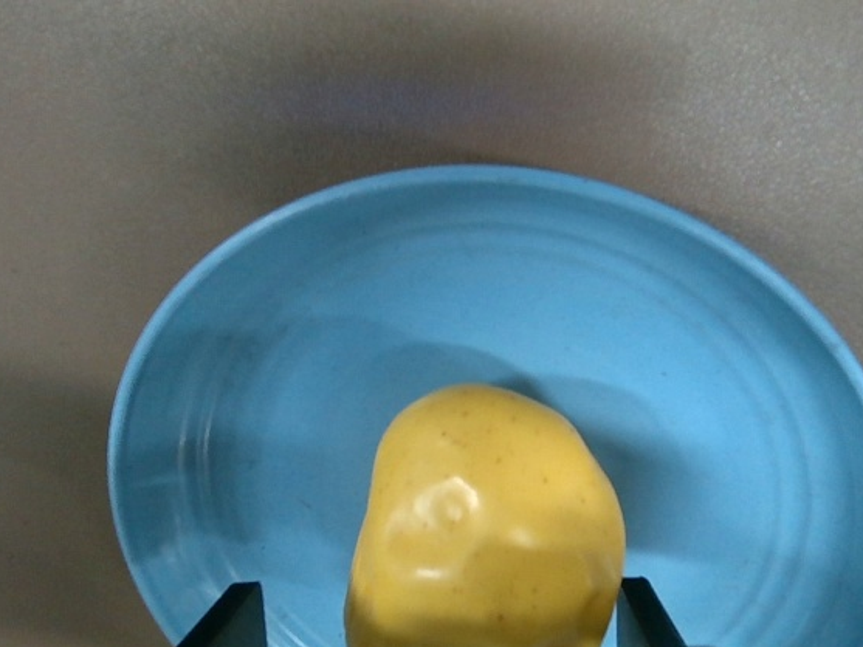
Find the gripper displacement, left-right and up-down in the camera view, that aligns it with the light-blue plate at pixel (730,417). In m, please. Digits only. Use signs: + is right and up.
(0.070, 0.051)
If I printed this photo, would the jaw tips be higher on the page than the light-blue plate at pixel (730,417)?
no
